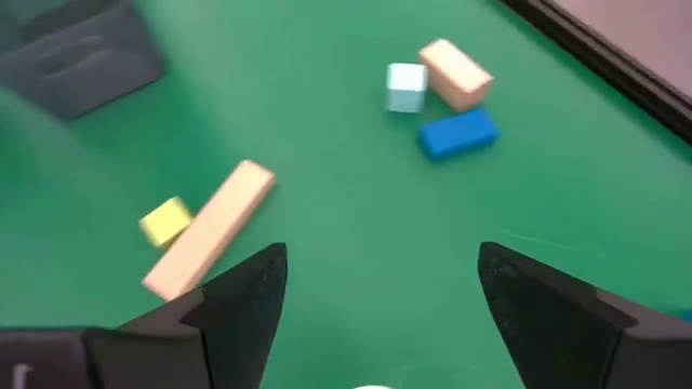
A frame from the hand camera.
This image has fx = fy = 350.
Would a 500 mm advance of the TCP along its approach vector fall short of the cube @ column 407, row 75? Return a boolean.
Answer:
False
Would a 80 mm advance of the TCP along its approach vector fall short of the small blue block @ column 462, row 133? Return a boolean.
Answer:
True
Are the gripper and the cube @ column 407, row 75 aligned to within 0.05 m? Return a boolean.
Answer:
False
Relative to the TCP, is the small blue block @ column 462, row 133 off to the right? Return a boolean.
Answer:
True
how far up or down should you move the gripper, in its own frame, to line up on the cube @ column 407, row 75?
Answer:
Up: 49 mm
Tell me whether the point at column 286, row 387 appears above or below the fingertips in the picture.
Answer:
Below
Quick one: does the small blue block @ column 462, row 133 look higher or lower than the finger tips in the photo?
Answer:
Higher
